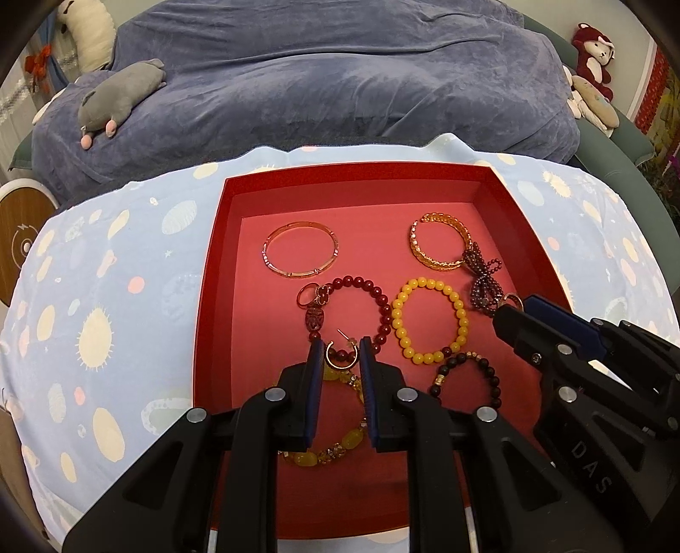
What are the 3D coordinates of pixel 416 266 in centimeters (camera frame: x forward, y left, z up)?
(20.4, -6.1, 0.8)

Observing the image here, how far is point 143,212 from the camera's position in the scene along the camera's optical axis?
23.9 centimetres

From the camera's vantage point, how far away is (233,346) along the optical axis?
16.8 cm

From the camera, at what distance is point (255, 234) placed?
21.8cm

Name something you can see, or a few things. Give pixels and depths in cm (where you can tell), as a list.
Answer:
- red tray (215,272): 15.7 cm
- dark red bead bracelet (361,306)
- earring (340,360): 16.3 cm

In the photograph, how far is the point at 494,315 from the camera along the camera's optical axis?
0.118 meters

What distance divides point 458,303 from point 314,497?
0.553 feet

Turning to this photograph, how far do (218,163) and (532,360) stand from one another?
1.161 feet

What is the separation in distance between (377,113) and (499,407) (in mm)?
723

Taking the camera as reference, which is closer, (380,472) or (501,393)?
(380,472)

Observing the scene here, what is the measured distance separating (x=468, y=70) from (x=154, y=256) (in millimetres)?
1087

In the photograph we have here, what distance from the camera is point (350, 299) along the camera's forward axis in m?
0.189

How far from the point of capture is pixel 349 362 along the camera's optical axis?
163 mm

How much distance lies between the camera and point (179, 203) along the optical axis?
0.804 ft

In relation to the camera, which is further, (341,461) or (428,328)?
(428,328)

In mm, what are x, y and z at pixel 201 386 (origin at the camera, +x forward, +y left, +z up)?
(114, 73, -58)

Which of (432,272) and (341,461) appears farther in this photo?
(432,272)

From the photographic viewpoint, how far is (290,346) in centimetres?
17.0
